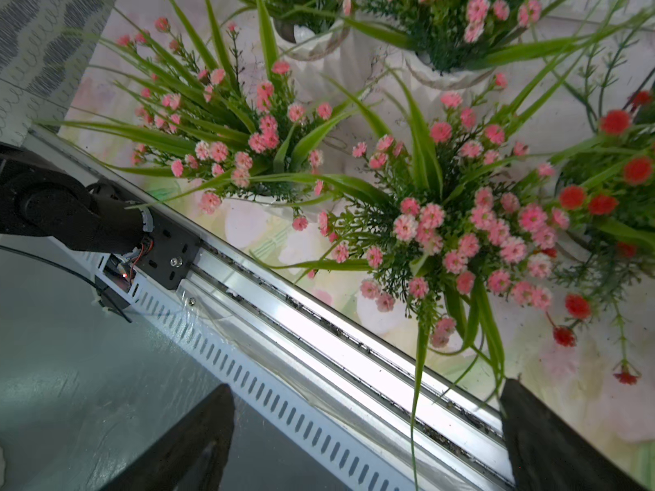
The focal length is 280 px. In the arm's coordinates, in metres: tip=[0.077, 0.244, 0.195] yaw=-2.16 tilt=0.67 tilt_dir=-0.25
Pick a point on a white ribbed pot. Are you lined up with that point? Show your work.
White ribbed pot: pixel (339, 53)
Going straight down, the gripper lands at: (412, 328)
Error right in the image ~ -0.057 m
Error up in the image ~ 0.238 m
Image right, in the arm's axes = (cos(yaw), sin(yaw)) = (cos(-2.16), sin(-2.16)) = (-0.556, -0.831)
Image up, in the arm's axes = (-sin(yaw), cos(yaw)) = (0.831, -0.556)
Move = error right * image right + error up * image up = -0.057 * (-0.556, -0.831) + 0.238 * (0.831, -0.556) = (0.229, -0.085) m
Goal = tip + move = (0.077, 0.244) + (0.229, -0.085) = (0.306, 0.159) m
Length of the move = sqrt(0.229**2 + (-0.085)**2) = 0.244 m
Lined up (within 0.02 m)? 0.244 >= 0.02, so no
